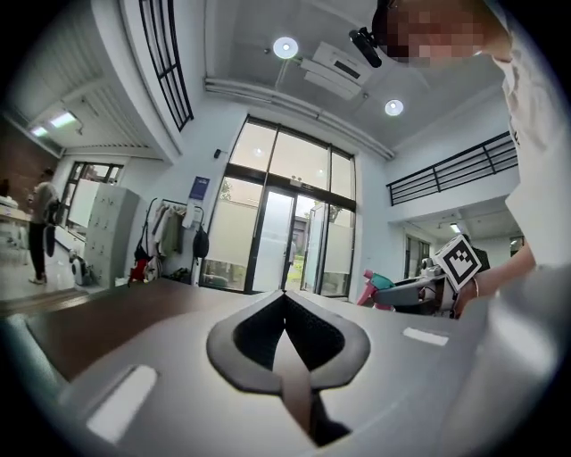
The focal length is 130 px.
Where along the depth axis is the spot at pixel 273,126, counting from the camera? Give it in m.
3.20 meters.
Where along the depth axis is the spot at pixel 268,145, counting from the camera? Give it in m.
3.07 meters.
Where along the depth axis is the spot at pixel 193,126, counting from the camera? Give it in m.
2.25 meters.
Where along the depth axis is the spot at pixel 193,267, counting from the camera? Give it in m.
1.80 meters.
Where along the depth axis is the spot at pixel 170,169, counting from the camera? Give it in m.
2.05 meters.
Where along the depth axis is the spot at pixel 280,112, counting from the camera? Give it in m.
2.94 meters.
